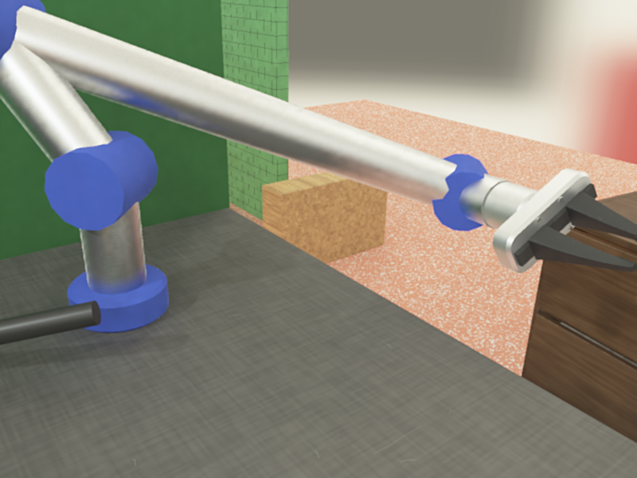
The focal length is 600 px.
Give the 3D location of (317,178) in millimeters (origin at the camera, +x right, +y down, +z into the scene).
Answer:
(-5, -260, 2605)

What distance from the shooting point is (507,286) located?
2.538 meters

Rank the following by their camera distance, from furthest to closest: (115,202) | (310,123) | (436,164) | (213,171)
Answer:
(213,171) > (436,164) > (310,123) > (115,202)

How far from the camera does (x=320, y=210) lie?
2.577 meters

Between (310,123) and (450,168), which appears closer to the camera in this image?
(310,123)

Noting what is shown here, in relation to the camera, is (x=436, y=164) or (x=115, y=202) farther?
(x=436, y=164)

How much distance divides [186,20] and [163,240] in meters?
0.303

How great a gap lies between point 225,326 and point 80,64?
0.289 metres

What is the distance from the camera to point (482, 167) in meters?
0.756

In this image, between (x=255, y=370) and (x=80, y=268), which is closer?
(x=255, y=370)

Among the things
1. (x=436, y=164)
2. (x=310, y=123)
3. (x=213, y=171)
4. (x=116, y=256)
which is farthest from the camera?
(x=213, y=171)

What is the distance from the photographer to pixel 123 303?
598 millimetres

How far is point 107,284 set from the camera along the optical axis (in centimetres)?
60.7

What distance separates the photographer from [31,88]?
53.8 centimetres

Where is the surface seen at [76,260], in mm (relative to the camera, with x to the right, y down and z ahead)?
(-306, 27, 763)

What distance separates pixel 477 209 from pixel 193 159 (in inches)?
16.95

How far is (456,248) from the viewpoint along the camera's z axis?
2881 mm

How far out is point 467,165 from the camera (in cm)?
74.0

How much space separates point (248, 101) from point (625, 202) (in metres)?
0.716

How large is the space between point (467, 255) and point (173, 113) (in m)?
2.378

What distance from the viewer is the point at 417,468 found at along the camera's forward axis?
44.9 centimetres

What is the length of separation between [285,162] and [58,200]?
2416 millimetres

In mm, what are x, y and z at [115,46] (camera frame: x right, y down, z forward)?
(-193, -182, 570)
